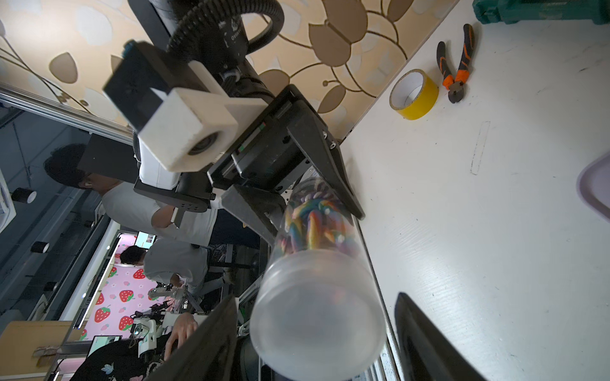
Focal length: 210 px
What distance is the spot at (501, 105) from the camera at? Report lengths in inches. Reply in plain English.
Looks like 13.7 inches.
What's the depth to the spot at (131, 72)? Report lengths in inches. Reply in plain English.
Somewhere near 3.4 inches.
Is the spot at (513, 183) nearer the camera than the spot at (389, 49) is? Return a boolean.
true
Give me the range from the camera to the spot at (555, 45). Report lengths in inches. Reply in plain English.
I'd estimate 12.3 inches.
